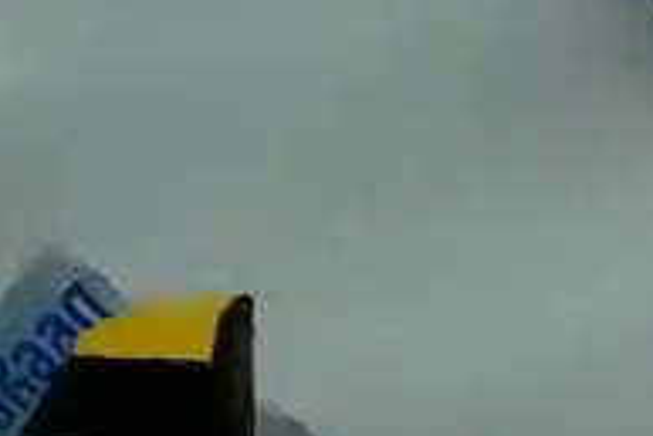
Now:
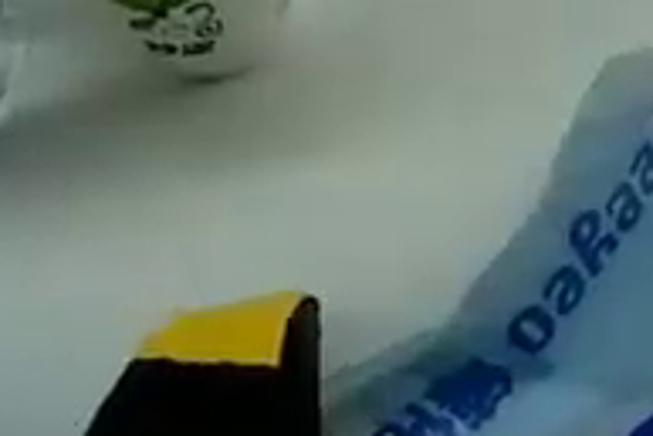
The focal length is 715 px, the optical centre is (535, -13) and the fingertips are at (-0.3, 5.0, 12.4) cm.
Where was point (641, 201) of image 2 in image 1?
[51, 357]
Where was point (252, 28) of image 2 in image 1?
out of view
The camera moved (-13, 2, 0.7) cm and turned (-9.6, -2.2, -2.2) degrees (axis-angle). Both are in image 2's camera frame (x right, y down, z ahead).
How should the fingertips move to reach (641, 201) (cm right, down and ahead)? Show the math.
Match in image 1: (51, 357)
Lens distortion: too large to triangulate
Estimated depth ≈ 13.2 cm
Right of the camera ≈ 2.0 cm
Down from the camera ≈ 4.1 cm
From the fingertips = (right, down, depth) - fingertips = (2.0, 4.1, 13.2) - (-0.3, 5.0, 12.4) = (2.3, -0.9, 0.8) cm
Between the fingers? maybe
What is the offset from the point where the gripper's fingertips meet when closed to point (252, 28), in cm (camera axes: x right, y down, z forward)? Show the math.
Match in image 1: out of view, so can't triangulate
Estimated depth ≈ 14.2 cm
Right of the camera ≈ -6.0 cm
Down from the camera ≈ 0.9 cm
From the fingertips = (right, down, depth) - fingertips = (-6.0, 0.9, 14.2) - (-0.3, 5.0, 12.4) = (-5.7, -4.1, 1.8) cm
Between the fingers? no
